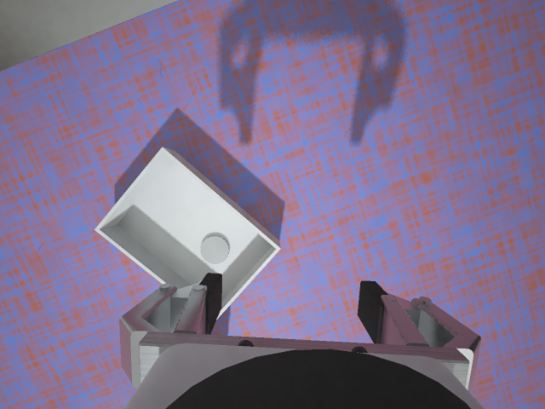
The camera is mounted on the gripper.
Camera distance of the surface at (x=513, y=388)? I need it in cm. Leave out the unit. 20.0
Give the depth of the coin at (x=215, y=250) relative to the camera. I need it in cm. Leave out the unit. 17.8
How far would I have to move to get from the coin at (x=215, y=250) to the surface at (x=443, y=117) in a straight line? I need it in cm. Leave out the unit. 20.9
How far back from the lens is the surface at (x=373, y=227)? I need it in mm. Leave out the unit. 183
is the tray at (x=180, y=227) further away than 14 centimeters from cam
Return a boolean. True
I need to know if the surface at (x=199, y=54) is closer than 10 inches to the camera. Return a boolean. True
